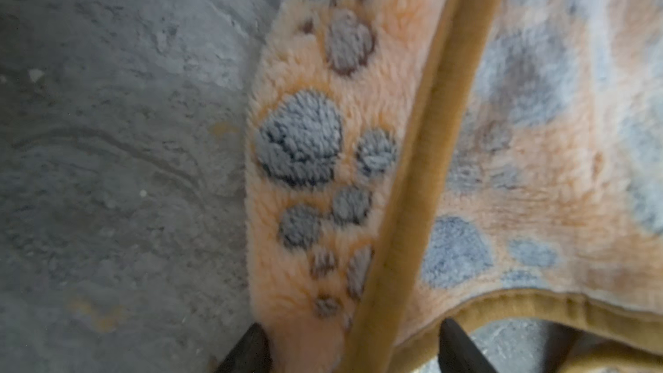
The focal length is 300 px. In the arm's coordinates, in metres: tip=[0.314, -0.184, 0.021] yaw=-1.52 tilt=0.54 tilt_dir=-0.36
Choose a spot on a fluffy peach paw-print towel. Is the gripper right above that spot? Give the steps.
Fluffy peach paw-print towel: at (655, 202)
Going straight down, the gripper lands at: (349, 339)
Gap right in the image: about 0.074 m
Gap up in the image: about 0.041 m
Image right, in the arm's axes = (cos(yaw), sin(yaw)) = (cos(-1.52), sin(-1.52)) = (0.051, -0.999)
Image up, in the arm's axes = (-sin(yaw), cos(yaw)) = (0.999, 0.051)
Move = gap right * image right + gap up * image up = 0.074 * (0.051, -0.999) + 0.041 * (0.999, 0.051) = (0.045, -0.072) m
Target = tip + move = (0.314, -0.184) + (0.045, -0.072) = (0.359, -0.256) m
Length of the move = sqrt(0.045^2 + (-0.072)^2) = 0.085 m
Lined up (within 0.02 m)? 0.085 >= 0.02, so no
